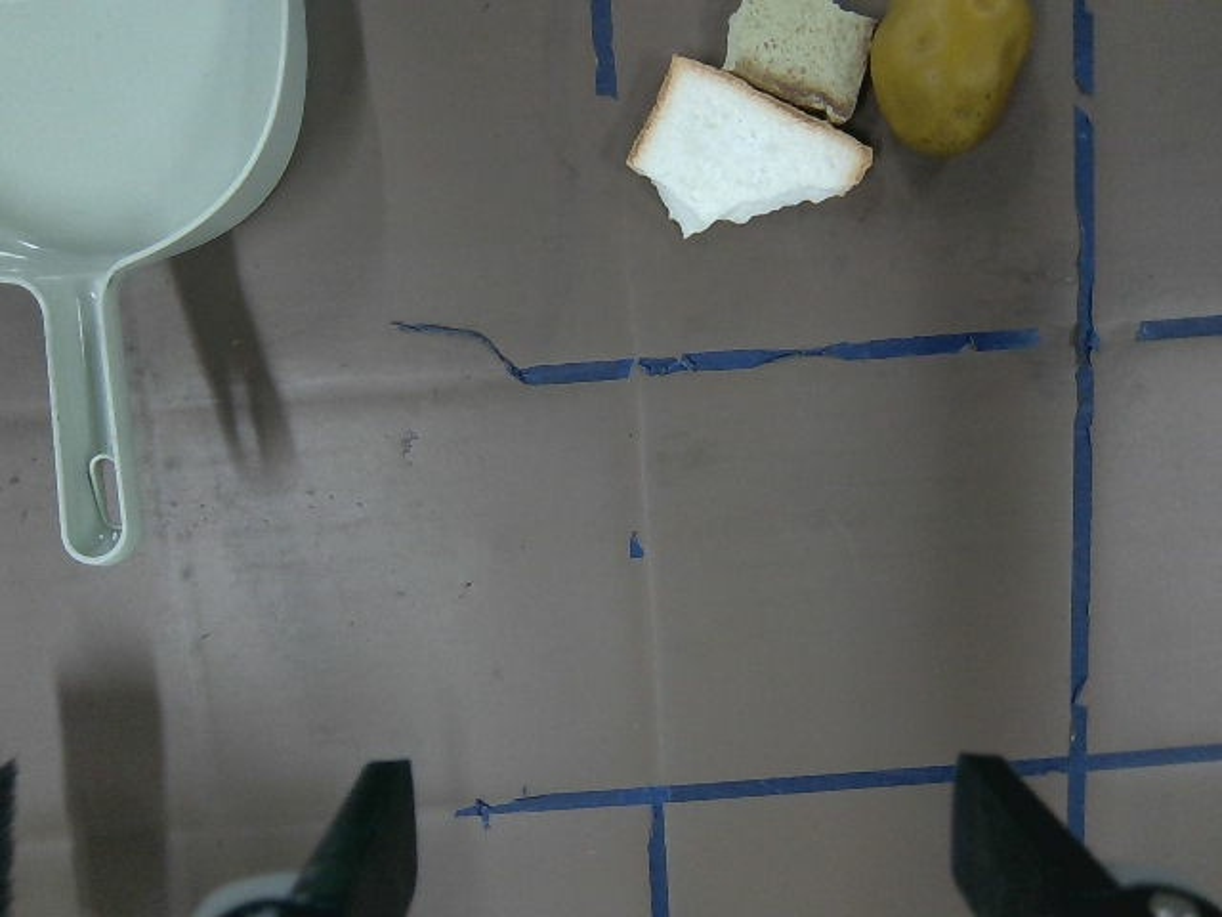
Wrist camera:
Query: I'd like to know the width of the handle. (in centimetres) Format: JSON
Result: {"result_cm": 3.3}
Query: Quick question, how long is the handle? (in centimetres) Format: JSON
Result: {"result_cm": 13.0}
